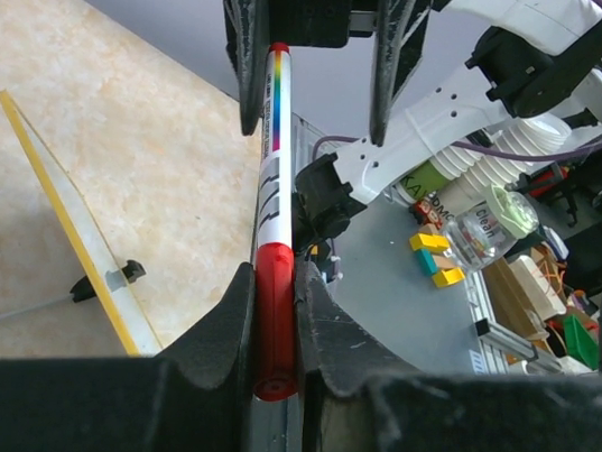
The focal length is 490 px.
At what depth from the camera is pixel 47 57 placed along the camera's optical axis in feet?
1.919

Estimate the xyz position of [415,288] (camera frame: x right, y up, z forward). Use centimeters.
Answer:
(20.4, -11.2, 88.1)

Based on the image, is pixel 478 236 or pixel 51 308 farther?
pixel 478 236

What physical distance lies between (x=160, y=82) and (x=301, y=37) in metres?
0.527

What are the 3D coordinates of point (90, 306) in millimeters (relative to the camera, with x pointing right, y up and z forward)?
(-204, -78, 460)

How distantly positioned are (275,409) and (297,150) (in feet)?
1.517

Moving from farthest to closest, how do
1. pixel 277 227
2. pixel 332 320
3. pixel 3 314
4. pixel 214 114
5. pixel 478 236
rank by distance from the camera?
pixel 478 236 → pixel 214 114 → pixel 3 314 → pixel 277 227 → pixel 332 320

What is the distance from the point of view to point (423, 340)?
2.646 feet

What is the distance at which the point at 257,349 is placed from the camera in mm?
120

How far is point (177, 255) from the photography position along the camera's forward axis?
0.564 meters

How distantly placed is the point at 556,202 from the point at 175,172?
483.8 cm

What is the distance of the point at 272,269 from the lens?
0.134m

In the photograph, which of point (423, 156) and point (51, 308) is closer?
point (51, 308)

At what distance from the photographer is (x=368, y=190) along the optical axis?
1.924 feet

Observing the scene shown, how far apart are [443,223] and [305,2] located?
87.2 centimetres

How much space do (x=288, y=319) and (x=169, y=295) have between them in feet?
1.416

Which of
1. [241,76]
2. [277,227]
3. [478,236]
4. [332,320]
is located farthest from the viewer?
[478,236]

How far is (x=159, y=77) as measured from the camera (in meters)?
0.713

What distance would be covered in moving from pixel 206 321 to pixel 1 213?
0.441 meters

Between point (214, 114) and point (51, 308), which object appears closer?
point (51, 308)

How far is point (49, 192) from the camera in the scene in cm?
28.0

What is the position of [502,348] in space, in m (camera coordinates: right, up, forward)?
(0.387, -0.234, 0.953)

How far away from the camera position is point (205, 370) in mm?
73
